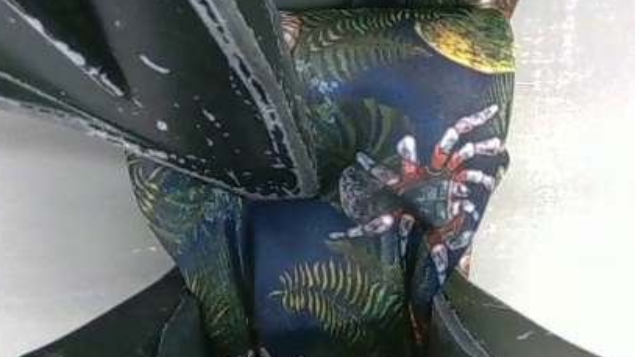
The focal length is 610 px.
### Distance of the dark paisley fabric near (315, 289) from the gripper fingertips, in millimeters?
45

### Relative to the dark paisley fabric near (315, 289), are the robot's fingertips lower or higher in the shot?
higher

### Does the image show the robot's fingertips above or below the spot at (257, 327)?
above

